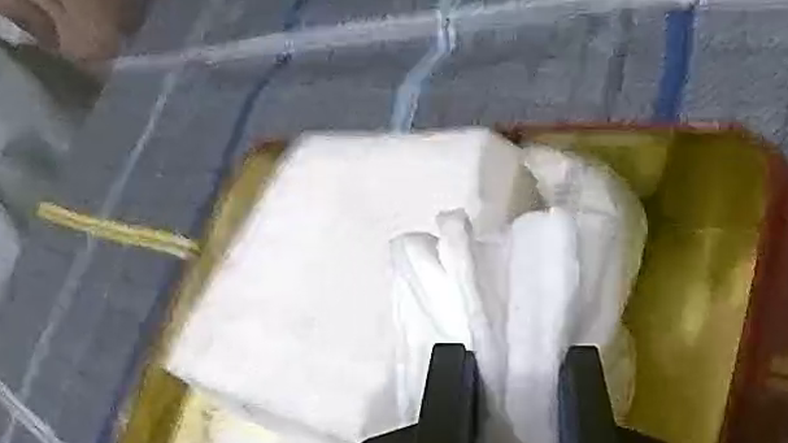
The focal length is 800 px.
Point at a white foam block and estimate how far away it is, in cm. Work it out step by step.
Location: (292, 335)
Endpoints: (271, 420), (433, 132)
Apparent size = √((433 - 271)² + (420 - 132)²) = 330 px
Actual size ≈ 6.9 cm
Distance = focal length · actual size / apparent size = 800 · 6.9 / 330 = 16.7 cm
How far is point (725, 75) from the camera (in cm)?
22.1
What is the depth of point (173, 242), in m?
0.340
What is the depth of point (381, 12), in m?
0.335
